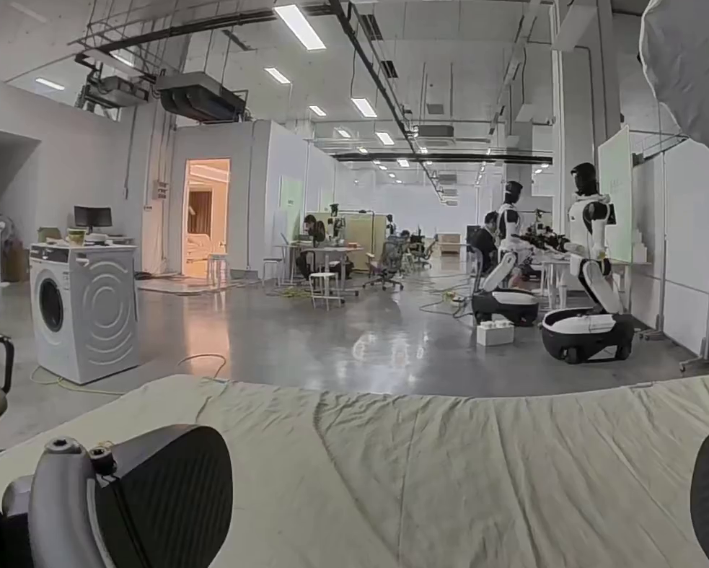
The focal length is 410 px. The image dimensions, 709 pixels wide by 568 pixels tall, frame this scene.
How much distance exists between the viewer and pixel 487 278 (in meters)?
4.266

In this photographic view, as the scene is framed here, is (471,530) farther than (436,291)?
No

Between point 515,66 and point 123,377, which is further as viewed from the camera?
point 515,66

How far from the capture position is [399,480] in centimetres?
78.7

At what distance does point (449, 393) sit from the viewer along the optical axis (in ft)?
8.258

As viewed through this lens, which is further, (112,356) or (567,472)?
(112,356)

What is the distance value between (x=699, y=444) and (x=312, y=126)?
353.01 inches

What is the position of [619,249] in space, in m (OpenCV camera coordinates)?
(2.576, -0.292, 3.445)

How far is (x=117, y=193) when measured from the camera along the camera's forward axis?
7.409 m

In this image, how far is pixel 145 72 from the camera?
6.699m

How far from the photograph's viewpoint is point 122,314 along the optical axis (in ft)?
8.512

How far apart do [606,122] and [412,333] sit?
4.673 meters

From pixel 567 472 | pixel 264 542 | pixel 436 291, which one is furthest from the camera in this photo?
pixel 436 291

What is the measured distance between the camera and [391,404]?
46.88 inches

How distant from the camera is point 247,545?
23.22 inches

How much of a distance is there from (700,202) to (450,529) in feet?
9.875

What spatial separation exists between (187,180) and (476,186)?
583.9 cm

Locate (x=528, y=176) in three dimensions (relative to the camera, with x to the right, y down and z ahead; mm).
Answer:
(3353, -2092, 7314)

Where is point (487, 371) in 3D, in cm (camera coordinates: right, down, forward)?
(94.7, 65.9, 287.2)

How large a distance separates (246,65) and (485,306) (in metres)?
7.192

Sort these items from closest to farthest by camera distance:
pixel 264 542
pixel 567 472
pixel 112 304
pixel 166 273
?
pixel 264 542 < pixel 567 472 < pixel 112 304 < pixel 166 273

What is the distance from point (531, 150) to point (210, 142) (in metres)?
6.509

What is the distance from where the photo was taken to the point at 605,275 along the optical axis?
278.0 cm
